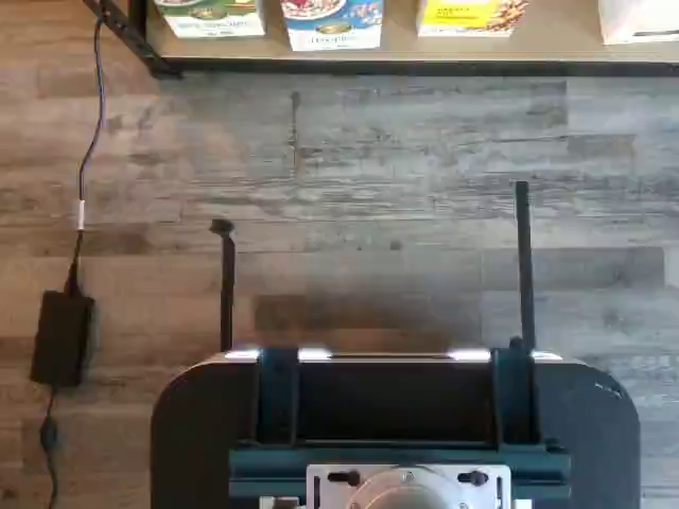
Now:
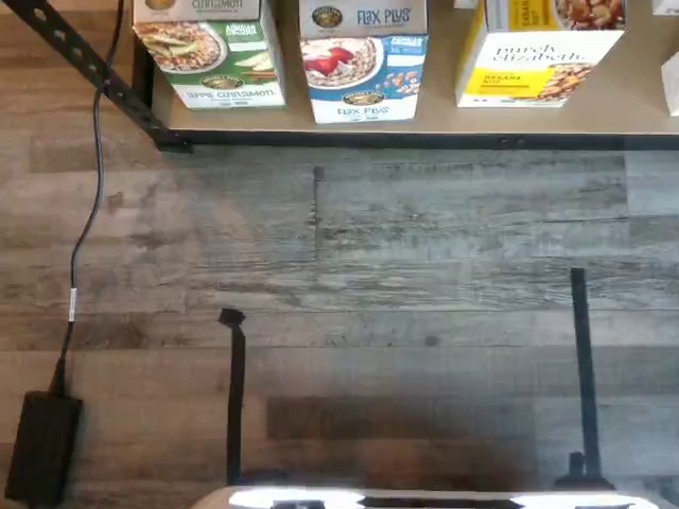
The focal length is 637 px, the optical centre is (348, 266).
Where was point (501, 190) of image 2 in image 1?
[457, 113]
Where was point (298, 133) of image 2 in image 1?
[276, 60]
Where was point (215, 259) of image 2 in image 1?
[206, 175]
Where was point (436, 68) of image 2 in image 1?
[399, 1]
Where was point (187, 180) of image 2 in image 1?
[178, 105]
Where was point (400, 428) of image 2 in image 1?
[368, 320]
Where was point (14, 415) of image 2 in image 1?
[34, 312]
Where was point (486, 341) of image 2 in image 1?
[442, 246]
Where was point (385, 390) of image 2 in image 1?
[356, 288]
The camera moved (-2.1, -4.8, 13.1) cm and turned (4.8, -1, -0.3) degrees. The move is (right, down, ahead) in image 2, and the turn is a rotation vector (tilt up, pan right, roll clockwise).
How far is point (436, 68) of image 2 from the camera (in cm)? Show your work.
Same point in image 1: (399, 1)
Lens distortion: small
Without the rotation = (399, 1) rotated by (-4.8, 1, 0.3) degrees = (410, 62)
Shift in x = 410 - 436 = -26 px
Pixels from centre = 410 - 348 = 62 px
Depth = (focal length · move right - pixels from centre · move ahead) / shift = (637 · (-2.1) - 62 · 13.1) / (-26) = (-1337.7 - 812.2) / (-26) = -2149.9 / (-26) = 82.7 cm
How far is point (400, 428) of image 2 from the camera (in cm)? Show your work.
Same point in image 1: (368, 320)
Lens distortion: small
Without the rotation = (368, 320) rotated by (-4.8, 1, 0.3) degrees = (379, 374)
Shift in y = 374 - 428 = -54 px
Pixels from centre = 374 - 266 = 108 px
Depth = (focal length · move down - pixels from centre · move ahead) / shift = (637 · (-4.8) - 108 · 13.1) / (-54) = (-3057.6 - 1414.8) / (-54) = -4472.4 / (-54) = 82.8 cm
